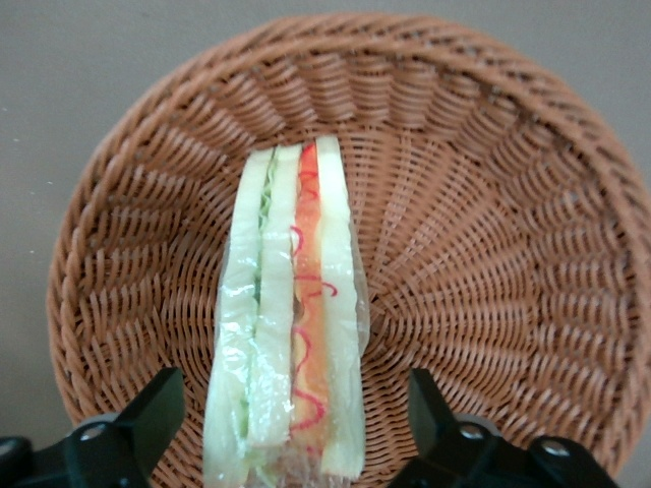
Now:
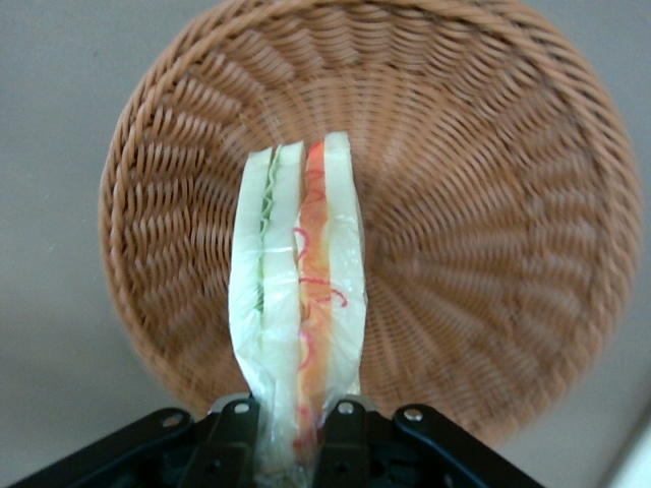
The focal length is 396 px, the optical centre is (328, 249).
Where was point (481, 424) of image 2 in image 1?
out of view
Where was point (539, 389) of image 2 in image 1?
out of view
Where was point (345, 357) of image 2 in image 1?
moved
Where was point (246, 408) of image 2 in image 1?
on the gripper
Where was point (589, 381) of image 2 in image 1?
out of view
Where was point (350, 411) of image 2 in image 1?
on the gripper
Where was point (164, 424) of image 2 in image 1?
on the gripper
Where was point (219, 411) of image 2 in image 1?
on the gripper
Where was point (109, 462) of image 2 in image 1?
on the gripper
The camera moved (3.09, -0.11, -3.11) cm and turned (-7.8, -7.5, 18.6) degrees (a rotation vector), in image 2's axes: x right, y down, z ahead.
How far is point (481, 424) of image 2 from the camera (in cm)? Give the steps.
Same point in image 1: out of view, so can't triangulate
Depth ≈ 24.9 cm
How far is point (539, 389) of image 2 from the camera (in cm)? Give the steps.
Same point in image 1: out of view, so can't triangulate
Depth ≈ 23.6 cm
